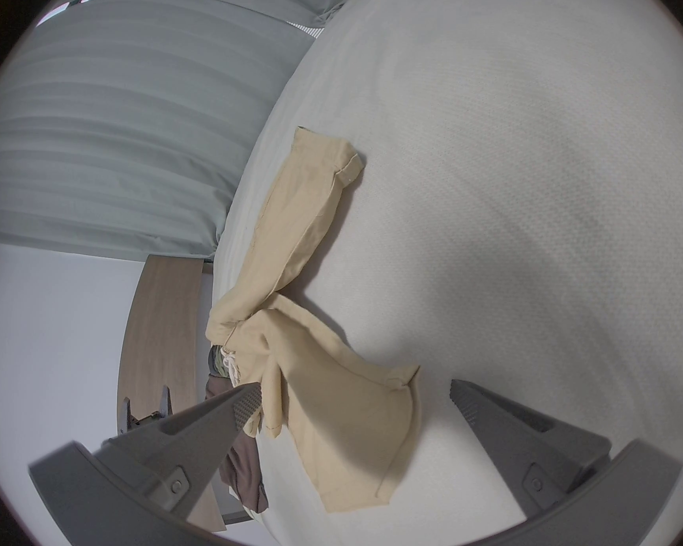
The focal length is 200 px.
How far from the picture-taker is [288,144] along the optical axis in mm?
346

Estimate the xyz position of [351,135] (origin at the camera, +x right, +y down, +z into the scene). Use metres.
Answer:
(0.008, -0.128, 0.170)

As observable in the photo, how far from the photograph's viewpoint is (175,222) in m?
1.036

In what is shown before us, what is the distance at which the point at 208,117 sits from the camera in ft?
2.432

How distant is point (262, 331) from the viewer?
19.0 cm

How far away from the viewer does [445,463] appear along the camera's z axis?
0.069 meters

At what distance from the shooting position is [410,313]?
4.05 inches

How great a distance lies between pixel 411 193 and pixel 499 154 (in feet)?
0.170

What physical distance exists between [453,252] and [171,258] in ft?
5.175

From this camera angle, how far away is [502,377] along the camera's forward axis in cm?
6.1

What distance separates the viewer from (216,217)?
3.700 feet

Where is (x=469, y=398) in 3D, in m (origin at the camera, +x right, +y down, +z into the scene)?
(0.051, 0.050, 0.064)

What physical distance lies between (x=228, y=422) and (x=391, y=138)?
0.604 ft

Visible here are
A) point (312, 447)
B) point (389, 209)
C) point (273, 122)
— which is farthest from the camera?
point (273, 122)

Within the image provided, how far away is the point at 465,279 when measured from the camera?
0.267 feet

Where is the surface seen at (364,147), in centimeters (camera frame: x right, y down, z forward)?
(1.8, -10.2, 15.1)

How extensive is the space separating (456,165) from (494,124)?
0.097 ft

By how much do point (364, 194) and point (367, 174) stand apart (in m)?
0.016

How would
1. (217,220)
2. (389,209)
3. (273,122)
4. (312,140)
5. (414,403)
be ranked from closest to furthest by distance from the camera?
(414,403), (389,209), (312,140), (273,122), (217,220)

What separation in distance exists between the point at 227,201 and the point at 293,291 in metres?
1.145

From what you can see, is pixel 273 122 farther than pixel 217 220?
No

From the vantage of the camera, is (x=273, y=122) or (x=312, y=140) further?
(x=273, y=122)

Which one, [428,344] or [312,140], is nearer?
[428,344]
